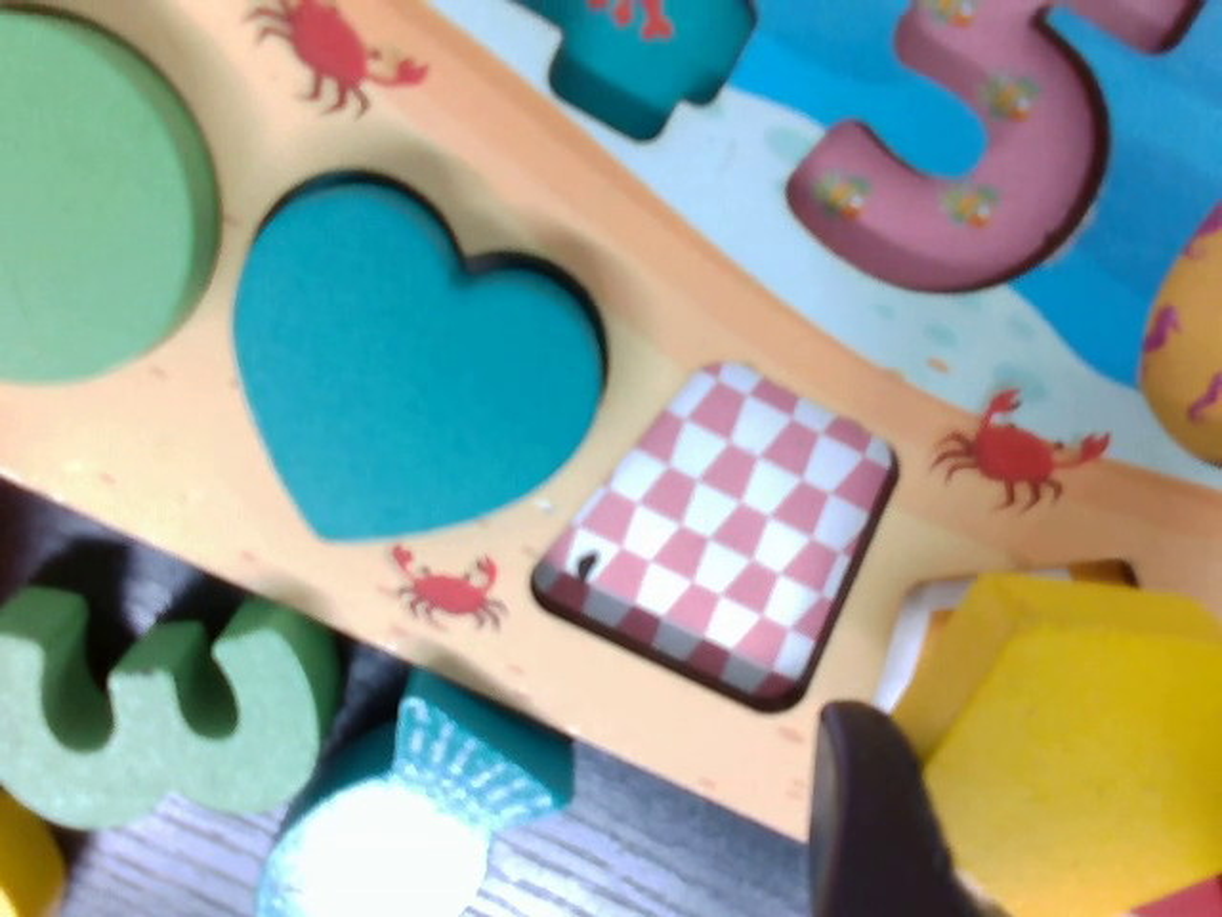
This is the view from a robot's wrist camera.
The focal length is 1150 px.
Estimate the teal heart at column 422, row 383's real width, not how big it looks in the image. Answer: About 35 mm.
How far does the teal heart at column 422, row 383 lie from the point of view of this shot? Answer: The camera is 114 mm from the teal heart at column 422, row 383.
